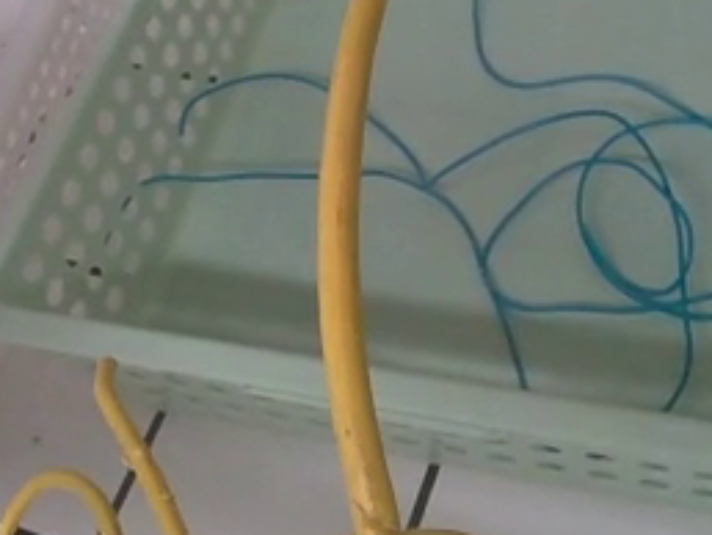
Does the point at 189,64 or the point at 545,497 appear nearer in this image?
the point at 545,497

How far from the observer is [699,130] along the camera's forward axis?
1.296 feet

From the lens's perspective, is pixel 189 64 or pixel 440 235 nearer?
pixel 440 235

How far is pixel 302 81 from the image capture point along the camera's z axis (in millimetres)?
451

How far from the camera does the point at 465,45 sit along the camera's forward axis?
17.46 inches

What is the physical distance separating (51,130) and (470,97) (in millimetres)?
163

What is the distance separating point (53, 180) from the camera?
35.4cm

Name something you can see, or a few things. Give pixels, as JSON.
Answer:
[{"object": "yellow cable", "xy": [340, 208]}, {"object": "blue cable", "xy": [605, 208]}]

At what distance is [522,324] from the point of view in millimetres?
372

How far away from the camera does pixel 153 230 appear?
1.345ft

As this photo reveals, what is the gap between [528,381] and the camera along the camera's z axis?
361 mm

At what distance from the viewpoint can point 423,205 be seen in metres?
0.407

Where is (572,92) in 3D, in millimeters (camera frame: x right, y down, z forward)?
(84, -68, 418)

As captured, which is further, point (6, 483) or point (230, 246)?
point (230, 246)

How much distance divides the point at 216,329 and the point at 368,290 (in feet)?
0.187

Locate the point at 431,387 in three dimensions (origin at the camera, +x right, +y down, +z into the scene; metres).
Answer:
(0.020, 0.030, 0.281)

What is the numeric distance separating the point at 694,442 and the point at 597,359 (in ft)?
0.331

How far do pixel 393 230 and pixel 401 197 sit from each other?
0.050ft
